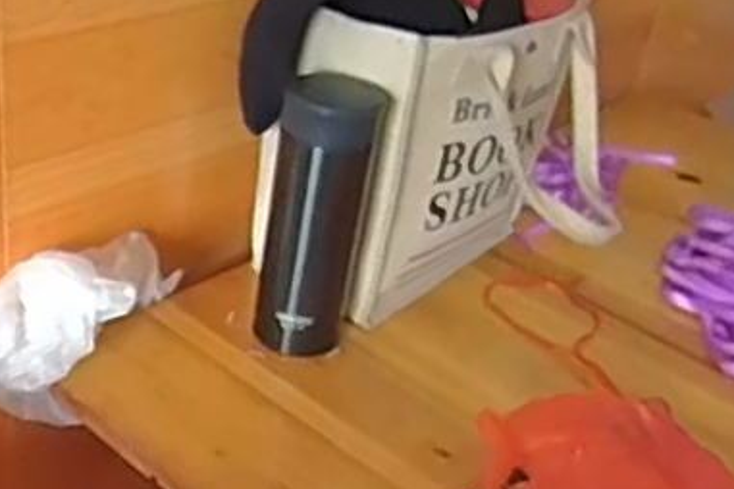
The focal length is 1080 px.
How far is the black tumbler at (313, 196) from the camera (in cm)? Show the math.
Endpoints: (340, 72), (280, 355)
Actual size ≈ 20.0 cm
Apparent size = √((340 − 280)² + (355 − 72)²) = 289 px
Distance = focal length × actual size / apparent size = 1080 × 20.0 / 289 = 74.7 cm
